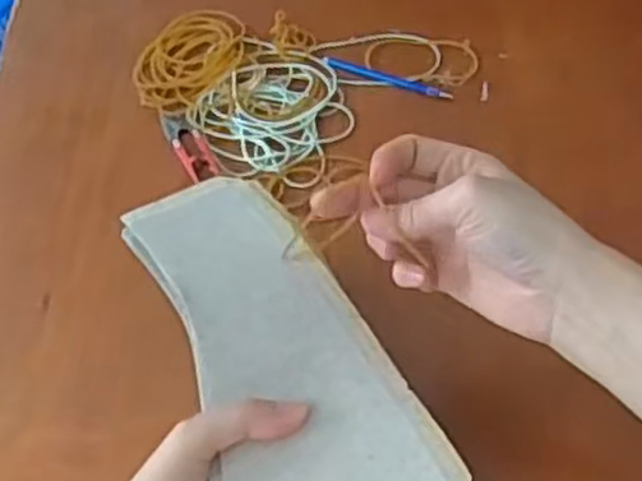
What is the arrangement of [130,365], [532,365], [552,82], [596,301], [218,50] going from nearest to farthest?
[596,301]
[532,365]
[130,365]
[552,82]
[218,50]

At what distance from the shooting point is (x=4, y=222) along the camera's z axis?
2.083 feet

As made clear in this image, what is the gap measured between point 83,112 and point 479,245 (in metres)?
0.402

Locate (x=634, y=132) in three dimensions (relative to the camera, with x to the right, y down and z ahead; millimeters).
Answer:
(213, -73, 577)

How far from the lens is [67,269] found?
0.610 meters

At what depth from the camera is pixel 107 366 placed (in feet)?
1.859

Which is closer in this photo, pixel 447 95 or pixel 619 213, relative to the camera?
pixel 619 213

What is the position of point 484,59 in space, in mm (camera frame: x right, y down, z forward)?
(122, -136, 645)

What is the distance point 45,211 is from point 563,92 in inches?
14.71

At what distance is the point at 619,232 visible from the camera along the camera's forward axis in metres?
0.543

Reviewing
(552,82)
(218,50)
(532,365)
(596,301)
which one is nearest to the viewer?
(596,301)

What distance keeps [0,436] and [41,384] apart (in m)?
0.037

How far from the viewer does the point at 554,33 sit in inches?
25.46

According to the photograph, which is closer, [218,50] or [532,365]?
[532,365]

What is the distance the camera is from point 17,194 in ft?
2.121

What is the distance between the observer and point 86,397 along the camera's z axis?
22.00 inches

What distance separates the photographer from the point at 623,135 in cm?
57.7

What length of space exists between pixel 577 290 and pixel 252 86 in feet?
1.186

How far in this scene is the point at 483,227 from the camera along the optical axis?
0.373m

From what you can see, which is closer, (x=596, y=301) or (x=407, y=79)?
(x=596, y=301)

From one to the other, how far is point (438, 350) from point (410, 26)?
0.936 ft

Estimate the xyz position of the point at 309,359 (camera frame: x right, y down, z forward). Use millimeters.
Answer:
(-5, 58, 436)

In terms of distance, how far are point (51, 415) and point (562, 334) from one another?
32.7 cm
